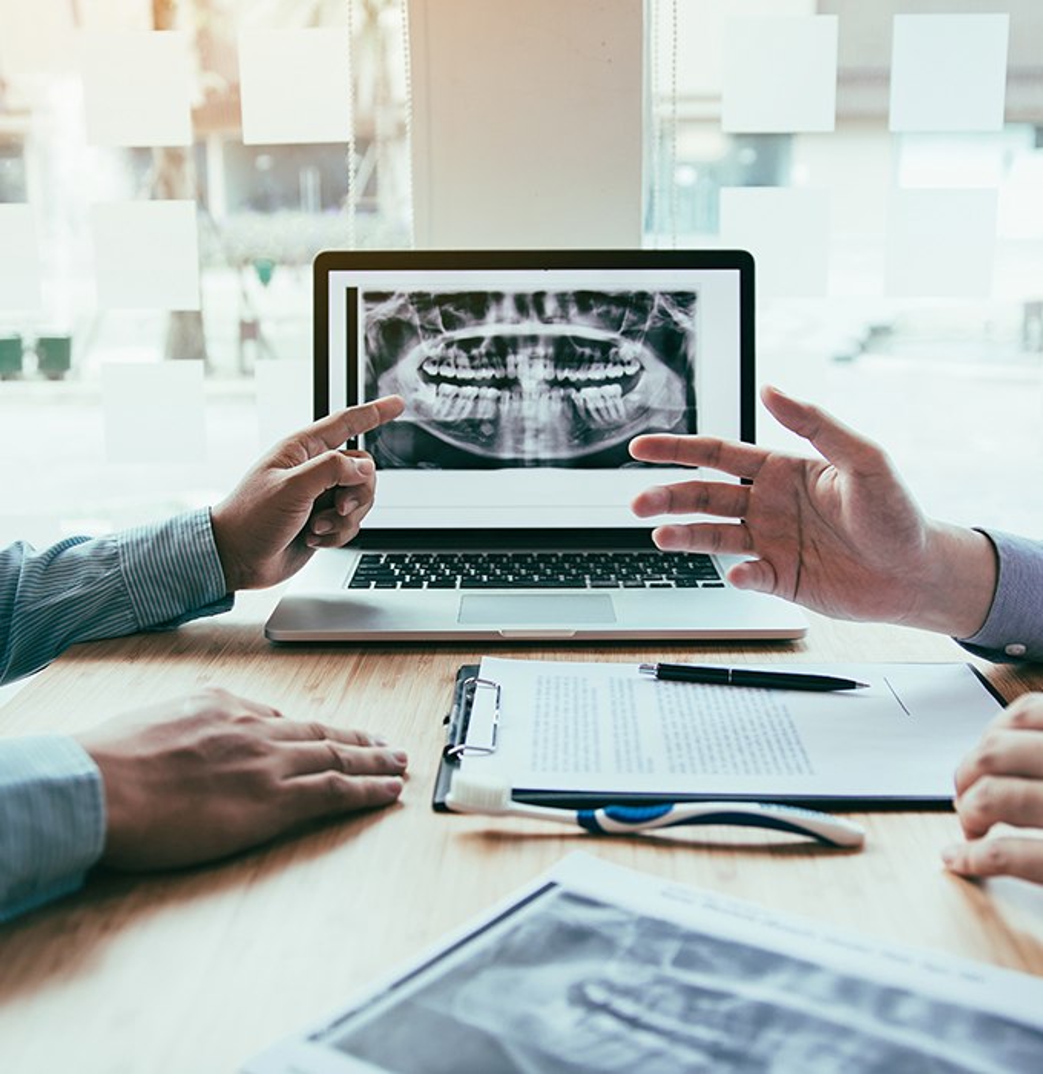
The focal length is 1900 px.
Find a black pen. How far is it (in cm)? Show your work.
Position in the image: (749, 677)
Edge pixels: (641, 668), (865, 686)
Span in the image = √((865 - 641)² + (686 - 668)²) = 225 px
True span ≈ 13.8 cm
Depth = focal length · true span / span in the image = 1900 · 13.8 / 225 = 116.5 cm
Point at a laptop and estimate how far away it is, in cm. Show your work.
Position in the image: (528, 444)
Edge pixels: (266, 628), (749, 296)
Span in the image = √((749 - 266)² + (628 - 296)²) = 586 px
True span ≈ 44.9 cm
Depth = focal length · true span / span in the image = 1900 · 44.9 / 586 = 145.6 cm
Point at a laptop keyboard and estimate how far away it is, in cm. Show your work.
Position in the image: (534, 569)
Edge pixels: (353, 576), (718, 573)
Span in the image = √((718 - 353)² + (576 - 573)²) = 365 px
True span ≈ 26.6 cm
Depth = focal length · true span / span in the image = 1900 · 26.6 / 365 = 138.5 cm
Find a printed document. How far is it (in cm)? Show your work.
Position in the image: (726, 731)
Edge pixels: (468, 731), (979, 735)
Span in the image = √((979 - 468)² + (735 - 731)²) = 511 px
True span ≈ 29.5 cm
Depth = focal length · true span / span in the image = 1900 · 29.5 / 511 = 109.7 cm
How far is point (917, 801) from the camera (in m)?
1.023
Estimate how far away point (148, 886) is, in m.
0.961
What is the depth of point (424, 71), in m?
1.579
